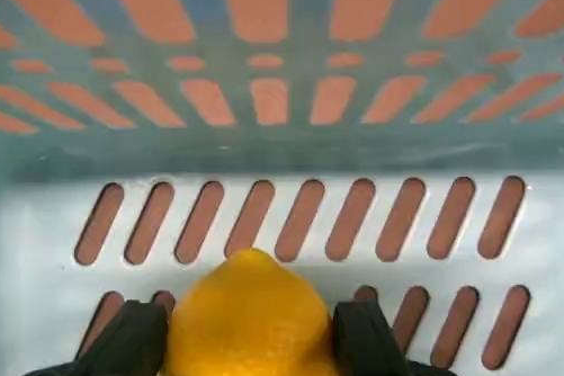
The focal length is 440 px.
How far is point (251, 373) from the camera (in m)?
0.118
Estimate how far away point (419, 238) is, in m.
0.187
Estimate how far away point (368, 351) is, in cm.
11.1
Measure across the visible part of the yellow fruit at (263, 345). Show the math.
True span ~ 4.9 cm
Edge pixels: (167, 345), (329, 345)
Span in the image = 329 - 167 = 162 px
